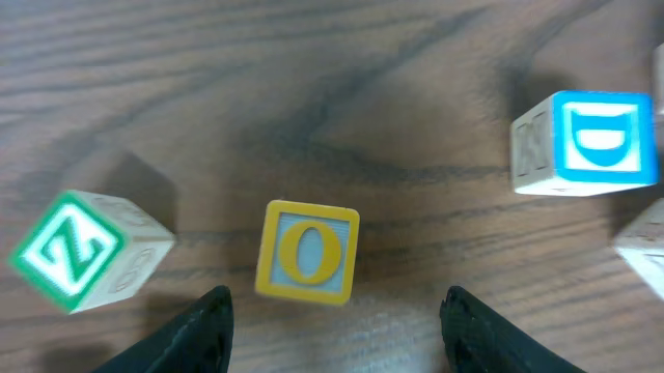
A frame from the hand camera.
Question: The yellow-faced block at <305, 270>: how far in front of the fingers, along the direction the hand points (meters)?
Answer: The yellow-faced block at <305, 270> is 0.012 m ahead.

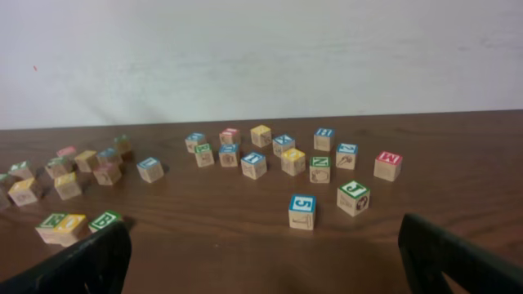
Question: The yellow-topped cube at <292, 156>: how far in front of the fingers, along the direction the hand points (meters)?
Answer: The yellow-topped cube at <292, 156> is 0.310 m ahead.

